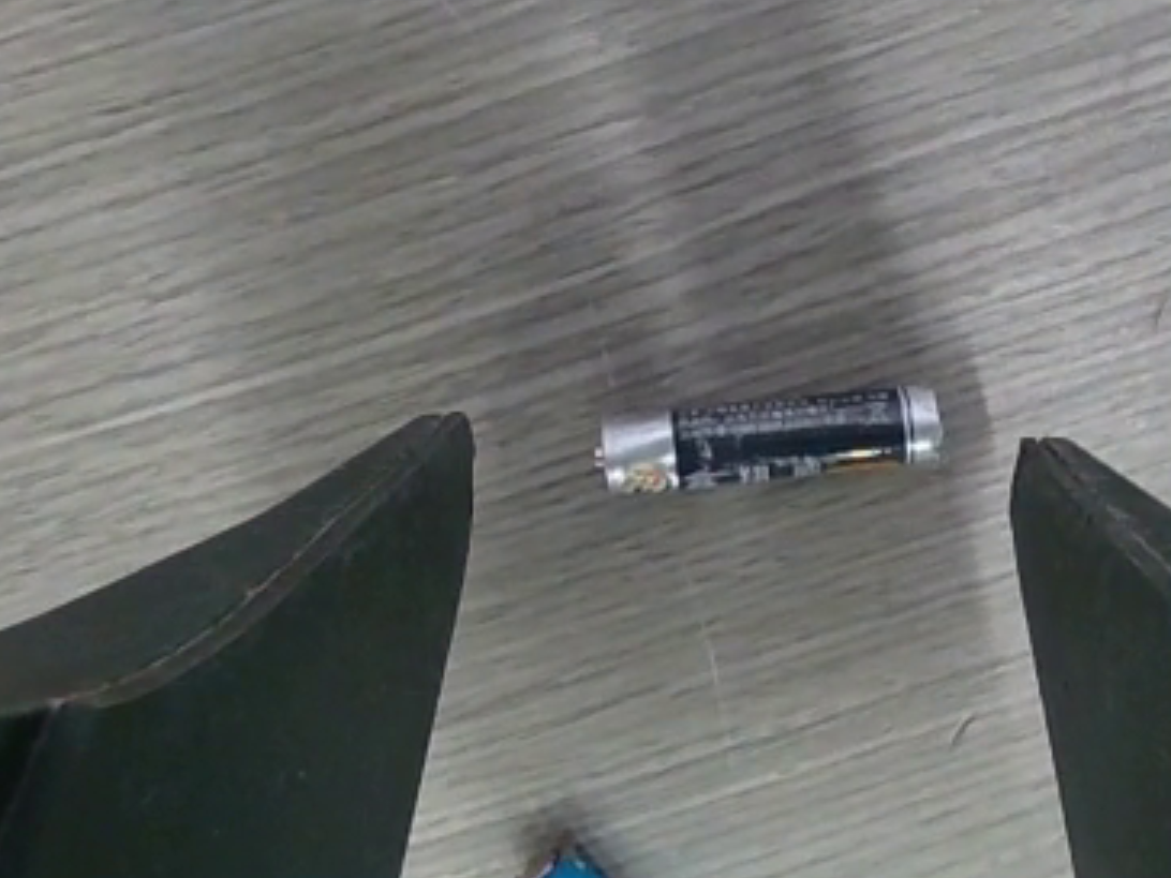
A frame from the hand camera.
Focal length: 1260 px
Query: How long is the dark battery @ (860, 429), as best you can tell? Roughly is fine.
Result: 4 centimeters
Query: Tell me if the dark battery @ (860, 429) is wider than 2.5 centimeters.
Result: no
Query: How far into the scene is the dark battery @ (860, 429), counting from the camera? Roughly is fine.
Result: 16 centimeters
